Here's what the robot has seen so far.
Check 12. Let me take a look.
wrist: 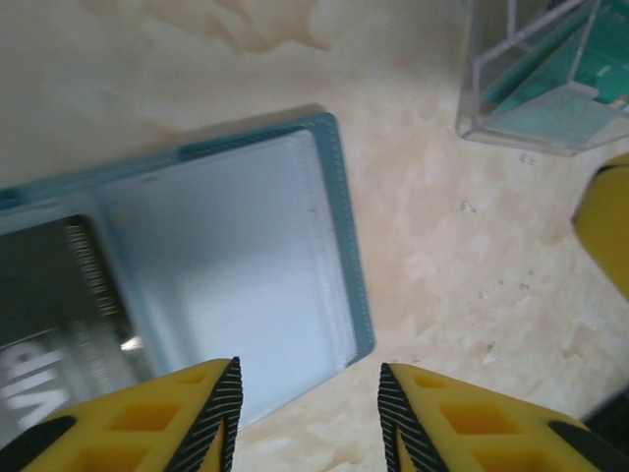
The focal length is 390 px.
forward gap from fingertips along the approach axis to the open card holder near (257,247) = 0.047 metres
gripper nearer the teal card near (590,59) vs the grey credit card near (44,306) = The grey credit card
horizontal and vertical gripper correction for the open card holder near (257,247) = Left 0.018 metres, then up 0.012 metres
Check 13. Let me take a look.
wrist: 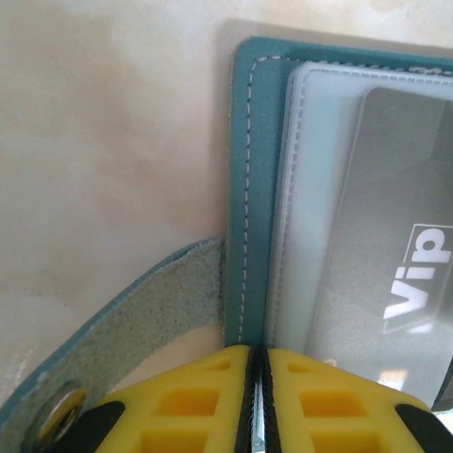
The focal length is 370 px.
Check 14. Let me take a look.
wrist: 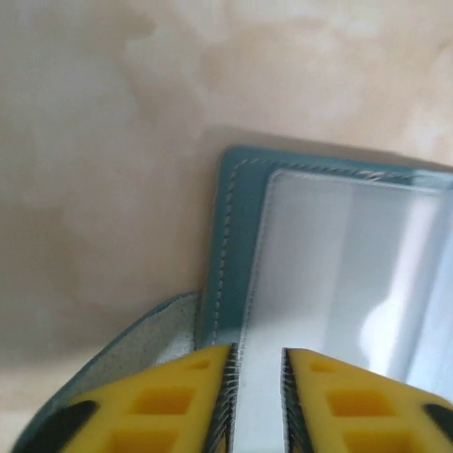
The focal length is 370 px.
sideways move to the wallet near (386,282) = Right 0.038 metres
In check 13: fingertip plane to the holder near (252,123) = 0.005 metres
